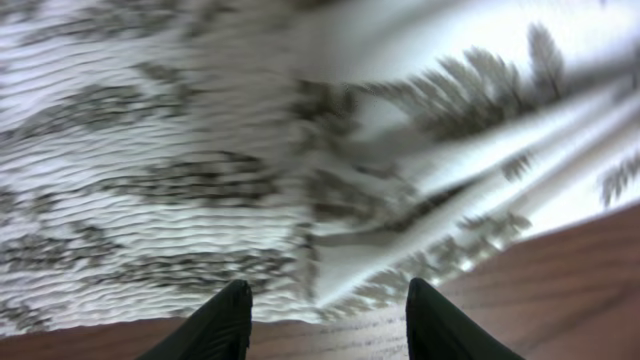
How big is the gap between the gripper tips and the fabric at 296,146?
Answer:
2.5 in
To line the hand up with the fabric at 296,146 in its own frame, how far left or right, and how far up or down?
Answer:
0.4 in to the left, 1.0 in up
